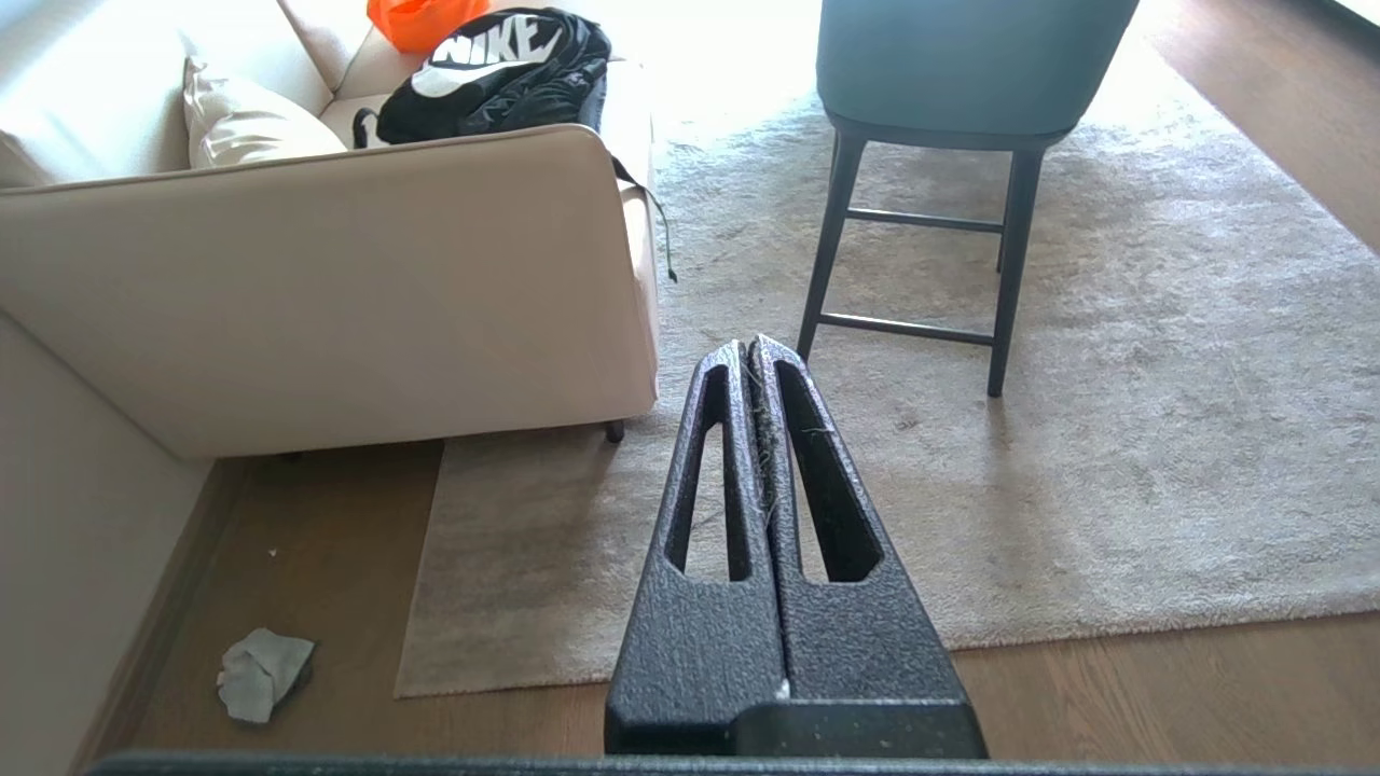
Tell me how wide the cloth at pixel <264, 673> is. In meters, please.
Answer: 0.116 m
